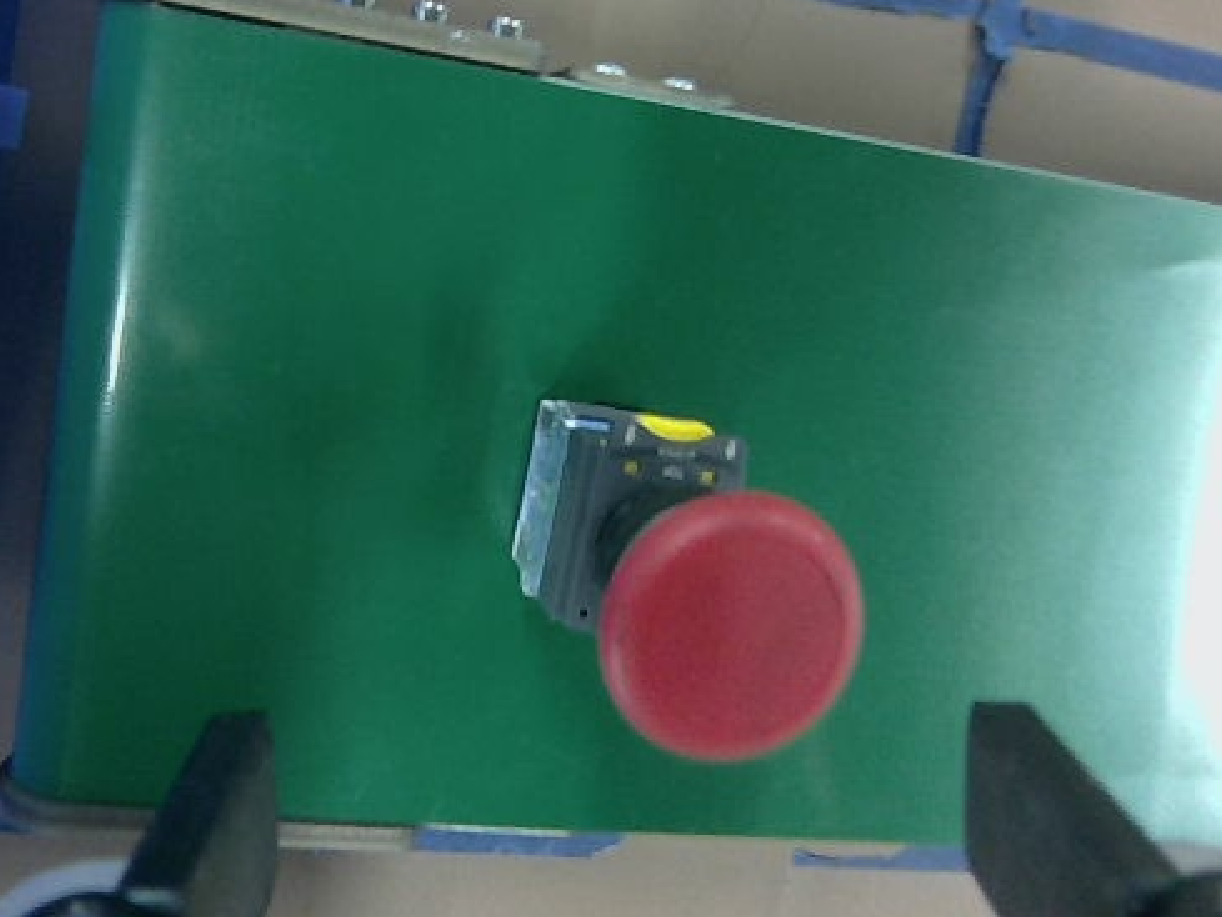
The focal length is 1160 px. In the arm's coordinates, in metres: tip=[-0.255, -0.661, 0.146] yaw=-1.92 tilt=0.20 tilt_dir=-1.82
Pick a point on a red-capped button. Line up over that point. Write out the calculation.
Red-capped button: pixel (733, 605)
Going straight down, the gripper lands at: (529, 606)
Offset right in the picture ≈ 0.023 m
Offset up in the picture ≈ 0.012 m
Picture right, in the arm's axes = (cos(yaw), sin(yaw)) = (cos(-1.92), sin(-1.92)) = (-0.342, -0.940)
Picture up, in the arm's axes = (-sin(yaw), cos(yaw)) = (0.940, -0.342)
Move = offset right × picture right + offset up × picture up = 0.023 × (-0.342, -0.940) + 0.012 × (0.940, -0.342) = (0.003, -0.026) m
New position = tip + move = (-0.255, -0.661) + (0.003, -0.026) = (-0.252, -0.687) m
Distance to move = √(0.003² + (-0.026)²) = 0.026 m
Lined up before moving (within 0.02 m)? 0.026 ≥ 0.02, so no
